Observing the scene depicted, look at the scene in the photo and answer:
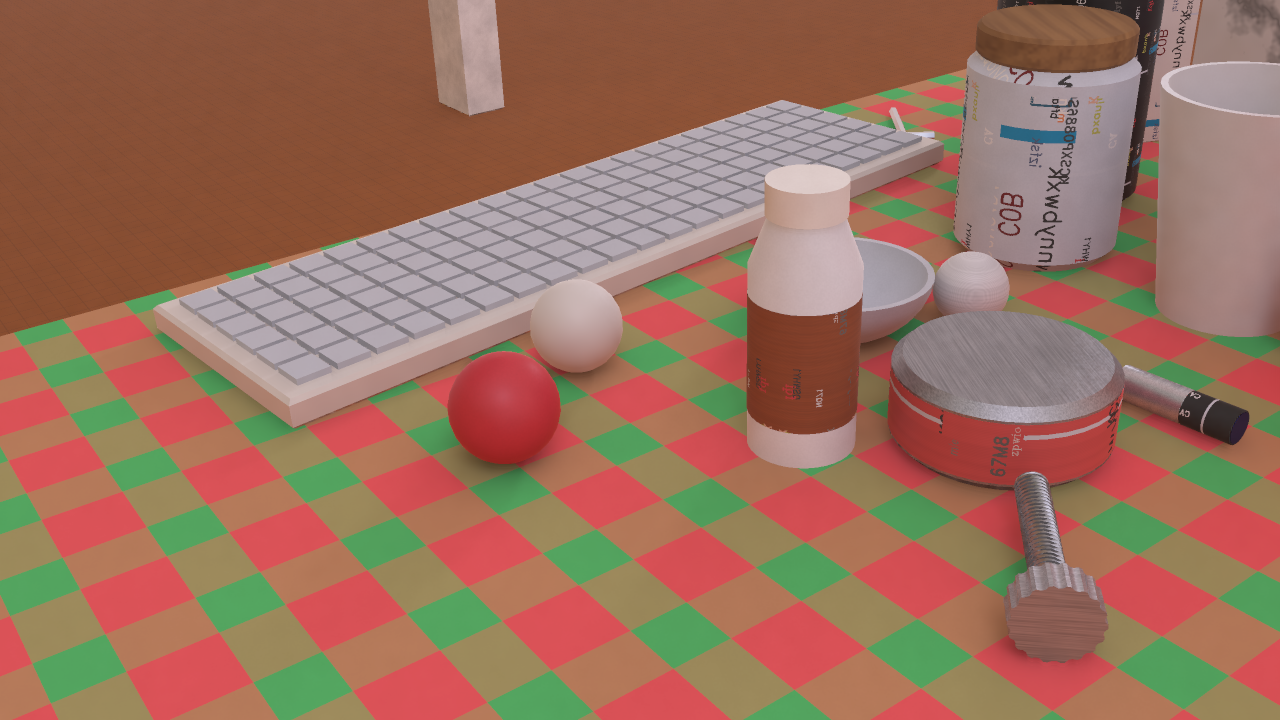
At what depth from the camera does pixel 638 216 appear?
672 millimetres

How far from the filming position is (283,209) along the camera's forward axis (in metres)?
2.49

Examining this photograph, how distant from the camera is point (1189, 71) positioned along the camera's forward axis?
1.881 feet

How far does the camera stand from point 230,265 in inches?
88.98

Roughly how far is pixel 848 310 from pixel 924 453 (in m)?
0.06

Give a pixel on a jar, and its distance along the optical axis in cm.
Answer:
(1046, 135), 59.7 cm

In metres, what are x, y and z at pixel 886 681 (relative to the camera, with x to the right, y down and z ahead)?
(0.073, 0.095, 0.383)

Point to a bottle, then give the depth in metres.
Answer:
(804, 320), 0.458 metres

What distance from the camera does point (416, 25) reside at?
378.0 centimetres

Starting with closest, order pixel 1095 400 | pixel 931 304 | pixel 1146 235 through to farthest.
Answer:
pixel 1095 400 → pixel 931 304 → pixel 1146 235

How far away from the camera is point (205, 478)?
49.6cm

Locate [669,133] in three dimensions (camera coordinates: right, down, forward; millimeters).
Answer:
(64, -493, 2816)

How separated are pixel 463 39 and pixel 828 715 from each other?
268.8cm

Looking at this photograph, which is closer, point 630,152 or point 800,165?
point 800,165

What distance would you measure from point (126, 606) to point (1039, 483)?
30.8cm

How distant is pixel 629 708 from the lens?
377 mm

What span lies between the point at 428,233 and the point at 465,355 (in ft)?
0.37

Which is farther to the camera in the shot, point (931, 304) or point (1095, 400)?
point (931, 304)

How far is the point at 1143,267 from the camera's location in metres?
0.63
